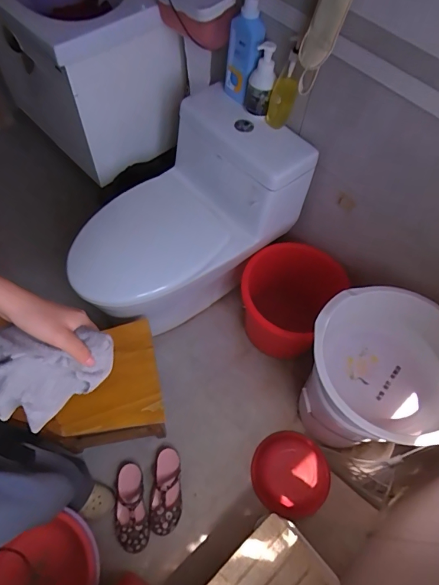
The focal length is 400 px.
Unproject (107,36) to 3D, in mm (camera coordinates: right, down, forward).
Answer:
(-341, -778, 1205)

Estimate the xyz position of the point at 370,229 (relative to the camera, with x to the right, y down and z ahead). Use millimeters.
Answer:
(448, -189, 1180)

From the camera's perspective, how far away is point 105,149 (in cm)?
145.2

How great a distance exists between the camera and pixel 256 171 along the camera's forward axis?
1.088 m

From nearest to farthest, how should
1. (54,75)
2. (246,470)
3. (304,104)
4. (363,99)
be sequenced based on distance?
(363,99), (304,104), (54,75), (246,470)

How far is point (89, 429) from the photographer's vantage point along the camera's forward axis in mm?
1060

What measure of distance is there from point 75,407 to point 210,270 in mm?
584

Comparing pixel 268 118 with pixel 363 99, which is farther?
pixel 268 118

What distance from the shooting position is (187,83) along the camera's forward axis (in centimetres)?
137.3

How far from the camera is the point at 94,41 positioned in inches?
46.11

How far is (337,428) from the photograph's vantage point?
1137 millimetres

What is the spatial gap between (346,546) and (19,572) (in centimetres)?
100.4

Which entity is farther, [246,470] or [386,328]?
[246,470]

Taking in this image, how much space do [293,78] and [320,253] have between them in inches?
21.82

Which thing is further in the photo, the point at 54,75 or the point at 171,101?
the point at 171,101

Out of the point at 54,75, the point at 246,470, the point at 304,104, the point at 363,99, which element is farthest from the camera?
the point at 246,470

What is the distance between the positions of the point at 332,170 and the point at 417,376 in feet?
2.052

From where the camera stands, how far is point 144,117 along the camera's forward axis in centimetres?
145.0

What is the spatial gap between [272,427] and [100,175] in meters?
1.106

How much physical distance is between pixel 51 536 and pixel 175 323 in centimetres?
75.8

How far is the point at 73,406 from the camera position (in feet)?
3.502

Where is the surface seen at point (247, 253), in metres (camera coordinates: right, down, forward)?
(0.092, -0.129, 1.307)

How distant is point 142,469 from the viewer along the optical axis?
1.274 meters
